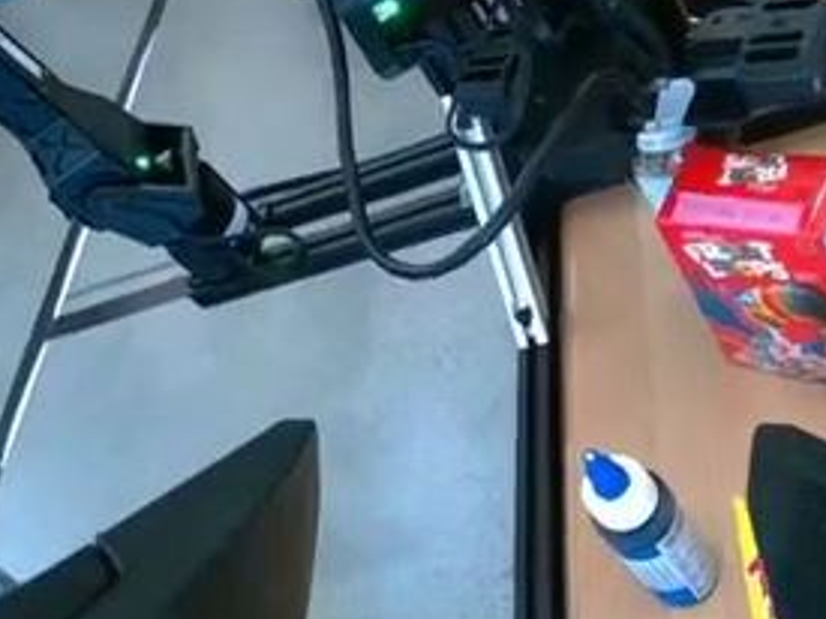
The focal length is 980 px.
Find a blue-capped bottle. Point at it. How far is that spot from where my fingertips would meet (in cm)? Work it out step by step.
Where the fingertips would meet: at (546, 466), depth ≈ 10.9 cm
Blue-capped bottle: at (641, 521), depth ≈ 38.4 cm
Forward = object depth − fingertip depth = 38.4 − 10.9 = 27.5 cm
Right of the fingertips ≈ 6.4 cm
Down from the fingertips ≈ 6.8 cm
Total distance = √(forward² + right² + down²) = √(27.5² + 6.4² + 6.8²) = 29.0 cm
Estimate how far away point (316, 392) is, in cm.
186.8
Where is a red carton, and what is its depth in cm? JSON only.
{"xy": [767, 211], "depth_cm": 39.2}
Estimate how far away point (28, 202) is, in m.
2.898
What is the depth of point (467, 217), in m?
0.638
